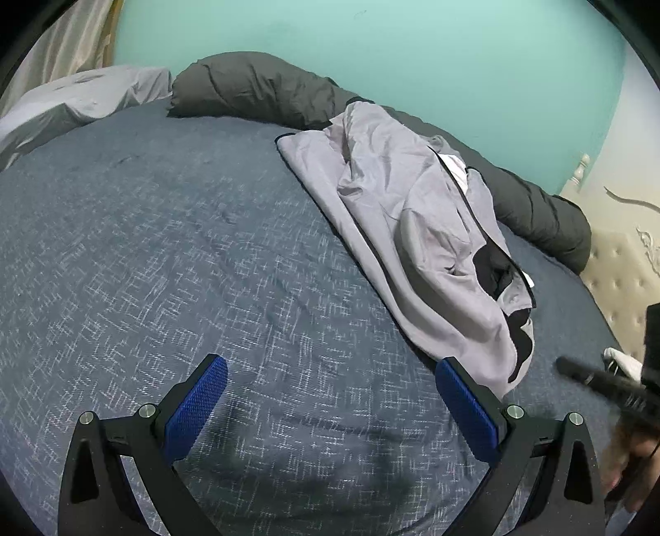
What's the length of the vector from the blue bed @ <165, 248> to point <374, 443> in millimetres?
My estimate is 258 mm.
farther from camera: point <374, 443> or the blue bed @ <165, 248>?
The blue bed @ <165, 248>, it's more distant.
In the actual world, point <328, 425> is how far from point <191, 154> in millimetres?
About 474 mm, straight-line.
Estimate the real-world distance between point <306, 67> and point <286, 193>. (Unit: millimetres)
My estimate is 831 mm.
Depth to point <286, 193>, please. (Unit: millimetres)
Roughly 368 mm from the viewpoint.
